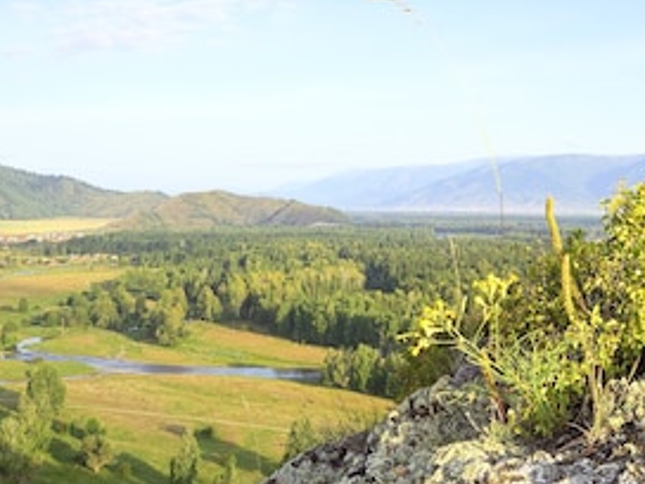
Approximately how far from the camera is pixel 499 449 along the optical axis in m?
4.77

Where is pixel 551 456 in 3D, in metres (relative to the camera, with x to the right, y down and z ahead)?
(1.26, 1.18, 4.42)

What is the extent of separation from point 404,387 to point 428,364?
1.00m

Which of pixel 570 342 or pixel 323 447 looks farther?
pixel 323 447

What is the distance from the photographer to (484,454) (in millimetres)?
4672

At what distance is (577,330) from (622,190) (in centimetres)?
99

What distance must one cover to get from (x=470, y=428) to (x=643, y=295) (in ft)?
5.19

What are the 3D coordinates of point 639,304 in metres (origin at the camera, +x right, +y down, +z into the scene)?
(1.94, 0.39, 4.81)

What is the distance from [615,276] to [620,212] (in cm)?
44

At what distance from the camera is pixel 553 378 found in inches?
190

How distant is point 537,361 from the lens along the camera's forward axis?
4.82 metres

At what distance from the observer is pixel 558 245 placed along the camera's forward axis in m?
5.51

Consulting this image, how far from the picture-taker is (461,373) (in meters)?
6.47

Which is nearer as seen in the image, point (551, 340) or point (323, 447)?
point (551, 340)

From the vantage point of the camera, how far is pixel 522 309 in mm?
5636

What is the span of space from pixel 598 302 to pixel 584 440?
117 centimetres

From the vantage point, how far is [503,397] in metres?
5.44

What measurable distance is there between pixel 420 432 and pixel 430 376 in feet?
8.04

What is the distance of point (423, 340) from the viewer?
5.00 metres

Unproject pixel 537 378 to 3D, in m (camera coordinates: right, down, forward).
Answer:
(1.29, 0.82, 4.81)
